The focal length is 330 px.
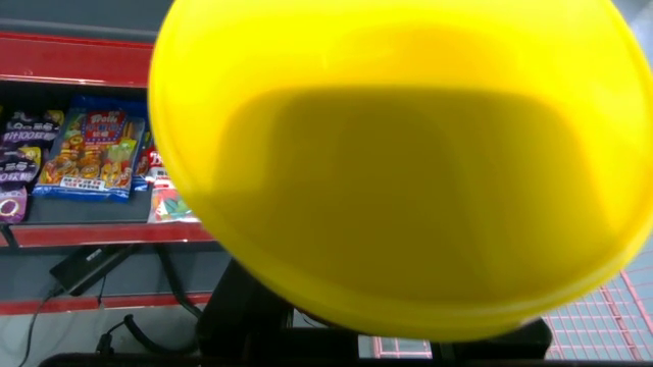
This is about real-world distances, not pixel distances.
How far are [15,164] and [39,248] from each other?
413 mm

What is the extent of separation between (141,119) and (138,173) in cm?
12.2

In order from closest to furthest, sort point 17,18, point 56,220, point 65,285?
1. point 17,18
2. point 56,220
3. point 65,285

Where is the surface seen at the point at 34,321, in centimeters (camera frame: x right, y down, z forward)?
(-80.7, 38.3, 93.0)

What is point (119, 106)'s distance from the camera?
0.701m

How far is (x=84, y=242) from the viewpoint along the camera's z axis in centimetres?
63.2

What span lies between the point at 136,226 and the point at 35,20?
0.421 meters

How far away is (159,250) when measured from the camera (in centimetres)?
98.0

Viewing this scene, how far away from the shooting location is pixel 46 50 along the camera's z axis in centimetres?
28.3

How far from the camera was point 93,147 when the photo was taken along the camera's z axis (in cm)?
65.4

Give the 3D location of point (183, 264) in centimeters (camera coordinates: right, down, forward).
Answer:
(-40.9, 23.4, 97.2)

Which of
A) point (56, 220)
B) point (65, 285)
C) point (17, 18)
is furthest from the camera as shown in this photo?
point (65, 285)

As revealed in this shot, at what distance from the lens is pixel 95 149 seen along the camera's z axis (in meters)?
0.652

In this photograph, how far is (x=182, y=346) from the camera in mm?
927

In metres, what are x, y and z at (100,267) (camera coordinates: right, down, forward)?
(-0.609, 0.227, 0.909)

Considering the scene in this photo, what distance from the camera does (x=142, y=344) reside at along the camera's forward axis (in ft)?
2.937

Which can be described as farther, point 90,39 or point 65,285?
point 65,285

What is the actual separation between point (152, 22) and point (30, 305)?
38.05 inches

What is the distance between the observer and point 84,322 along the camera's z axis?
3.080ft

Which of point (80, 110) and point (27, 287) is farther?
point (27, 287)

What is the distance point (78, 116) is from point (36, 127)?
0.085 m

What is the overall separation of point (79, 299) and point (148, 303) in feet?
0.589

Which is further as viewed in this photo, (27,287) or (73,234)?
(27,287)
